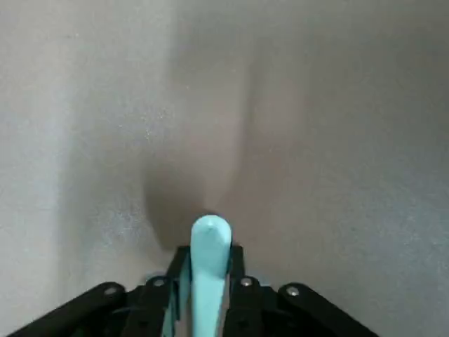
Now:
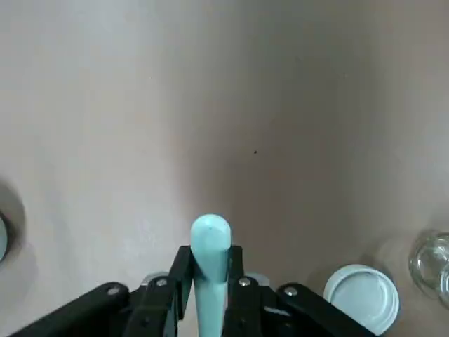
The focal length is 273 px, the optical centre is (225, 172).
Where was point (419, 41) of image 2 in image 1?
out of view
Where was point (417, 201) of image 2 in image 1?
out of view
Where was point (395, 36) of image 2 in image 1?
out of view
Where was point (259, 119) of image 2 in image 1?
out of view
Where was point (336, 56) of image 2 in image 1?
out of view
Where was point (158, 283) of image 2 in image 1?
on the gripper
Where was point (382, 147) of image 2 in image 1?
out of view
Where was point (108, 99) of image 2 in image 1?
out of view
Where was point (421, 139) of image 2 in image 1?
out of view
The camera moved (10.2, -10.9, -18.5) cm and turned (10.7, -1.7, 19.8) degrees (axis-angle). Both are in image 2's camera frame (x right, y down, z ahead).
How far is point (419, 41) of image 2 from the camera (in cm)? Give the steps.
In image 1: out of view, so can't triangulate
Estimated depth ≈ 32.2 cm
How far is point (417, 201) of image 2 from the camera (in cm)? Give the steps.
In image 1: out of view, so can't triangulate
Estimated depth ≈ 33.2 cm
